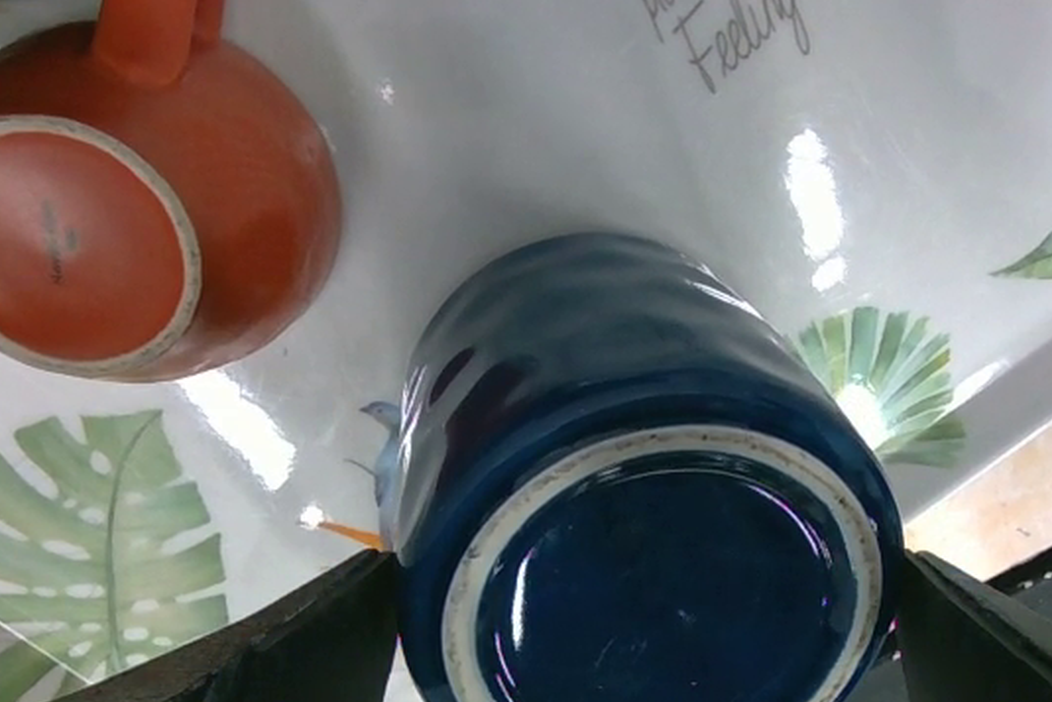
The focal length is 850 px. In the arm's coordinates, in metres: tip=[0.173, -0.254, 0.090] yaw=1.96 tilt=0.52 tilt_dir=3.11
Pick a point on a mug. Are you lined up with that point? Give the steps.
Mug: pixel (124, 207)
Spot straight below the gripper: (645, 574)
Offset right in the image ≈ -0.075 m
Offset up in the image ≈ 0.062 m
Image right, in the arm's axes = (cos(yaw), sin(yaw)) = (cos(1.96), sin(1.96)) = (-0.379, 0.925)
Image up, in the arm's axes = (-sin(yaw), cos(yaw)) = (-0.925, -0.379)
Move = offset right * image right + offset up * image up = -0.075 * (-0.379, 0.925) + 0.062 * (-0.925, -0.379) = (-0.029, -0.093) m
Target = tip + move = (0.173, -0.254) + (-0.029, -0.093) = (0.144, -0.347) m
Distance to move = sqrt((-0.029)^2 + (-0.093)^2) = 0.097 m
Lined up (within 0.02 m)? 0.097 >= 0.02, so no
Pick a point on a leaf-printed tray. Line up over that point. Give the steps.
Leaf-printed tray: pixel (982, 177)
Spot straight below the gripper: (645, 574)
Offset right in the image ≈ 0.100 m
Offset up in the image ≈ 0.060 m
Image right, in the arm's axes = (cos(yaw), sin(yaw)) = (cos(1.96), sin(1.96)) = (-0.379, 0.925)
Image up, in the arm's axes = (-sin(yaw), cos(yaw)) = (-0.925, -0.379)
Move = offset right * image right + offset up * image up = 0.100 * (-0.379, 0.925) + 0.060 * (-0.925, -0.379) = (-0.093, 0.070) m
Target = tip + move = (0.173, -0.254) + (-0.093, 0.070) = (0.080, -0.184) m
Distance to move = sqrt((-0.093)^2 + 0.070^2) = 0.116 m
Lined up before the move (within 0.02 m)? 0.116 >= 0.02, so no
